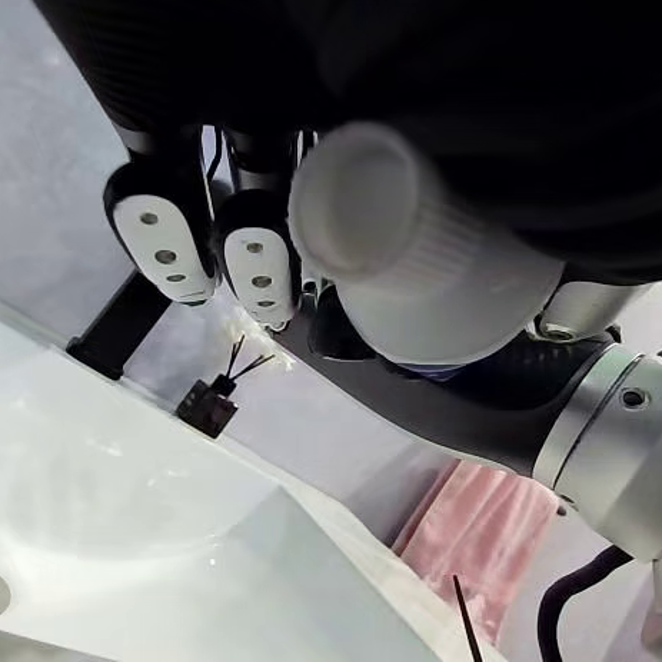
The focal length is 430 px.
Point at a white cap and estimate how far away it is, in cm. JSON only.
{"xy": [393, 246], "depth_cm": 6.1}
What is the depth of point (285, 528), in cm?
39.7
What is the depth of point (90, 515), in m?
0.330
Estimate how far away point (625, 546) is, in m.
0.111
